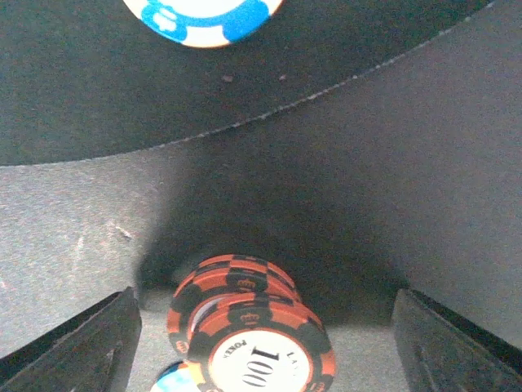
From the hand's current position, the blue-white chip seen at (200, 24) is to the left.
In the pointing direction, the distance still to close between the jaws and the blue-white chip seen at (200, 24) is 5mm.
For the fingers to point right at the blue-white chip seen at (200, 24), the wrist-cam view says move up.
